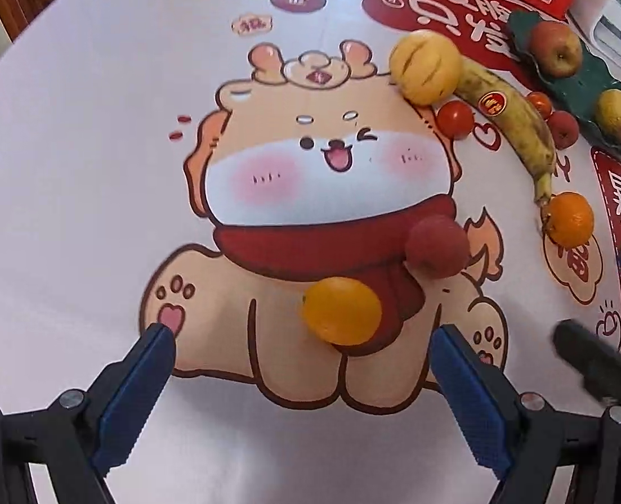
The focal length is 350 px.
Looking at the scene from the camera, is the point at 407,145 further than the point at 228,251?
Yes

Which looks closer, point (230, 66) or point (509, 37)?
point (230, 66)

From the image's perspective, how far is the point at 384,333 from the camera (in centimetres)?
17.4

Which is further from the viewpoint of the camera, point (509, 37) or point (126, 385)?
point (509, 37)

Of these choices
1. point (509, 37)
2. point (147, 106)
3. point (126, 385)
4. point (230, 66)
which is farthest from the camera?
point (509, 37)

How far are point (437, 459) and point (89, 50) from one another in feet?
1.300

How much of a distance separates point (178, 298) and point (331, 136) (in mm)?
135

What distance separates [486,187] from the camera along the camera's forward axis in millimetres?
217

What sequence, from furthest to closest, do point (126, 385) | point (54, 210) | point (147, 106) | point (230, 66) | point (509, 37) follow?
point (509, 37)
point (230, 66)
point (147, 106)
point (54, 210)
point (126, 385)

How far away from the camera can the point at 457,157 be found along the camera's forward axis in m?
0.222

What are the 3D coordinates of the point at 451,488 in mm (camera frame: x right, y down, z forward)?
(79, 133, 149)

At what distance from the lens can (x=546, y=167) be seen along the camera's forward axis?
0.212 metres

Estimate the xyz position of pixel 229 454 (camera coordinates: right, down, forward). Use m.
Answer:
(-0.038, 0.099, 0.145)

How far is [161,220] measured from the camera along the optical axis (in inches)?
7.04

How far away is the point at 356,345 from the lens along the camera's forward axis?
171mm

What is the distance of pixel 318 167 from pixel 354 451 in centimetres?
16.0

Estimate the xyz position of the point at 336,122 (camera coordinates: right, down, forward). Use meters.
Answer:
(0.018, -0.085, 0.217)

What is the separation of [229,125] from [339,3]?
194 millimetres

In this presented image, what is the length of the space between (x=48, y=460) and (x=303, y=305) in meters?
0.124

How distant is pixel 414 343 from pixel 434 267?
0.137 feet

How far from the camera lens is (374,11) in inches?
10.93

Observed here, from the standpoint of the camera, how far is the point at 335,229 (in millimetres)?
190

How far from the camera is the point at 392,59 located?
0.204 m
